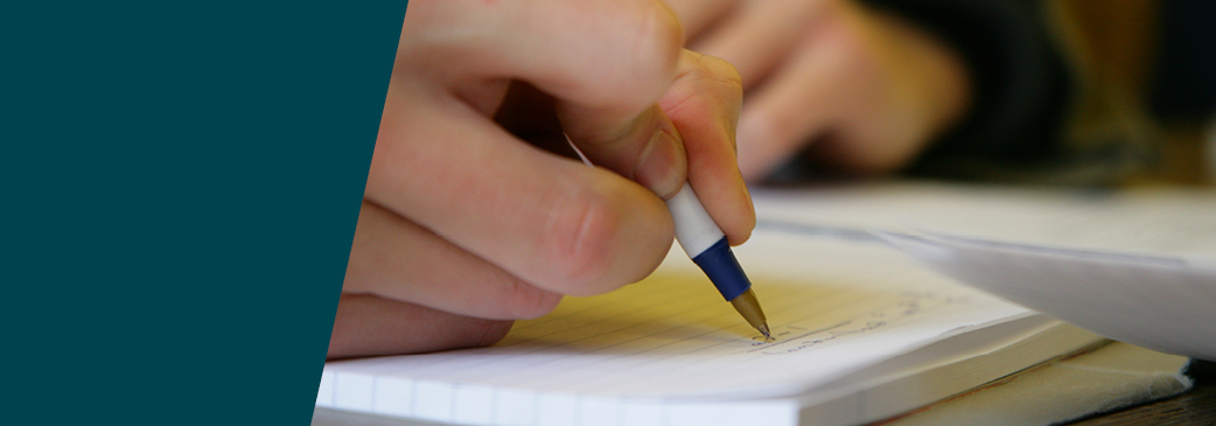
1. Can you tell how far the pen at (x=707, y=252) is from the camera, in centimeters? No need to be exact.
29
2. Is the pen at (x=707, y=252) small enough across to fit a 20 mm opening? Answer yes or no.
yes
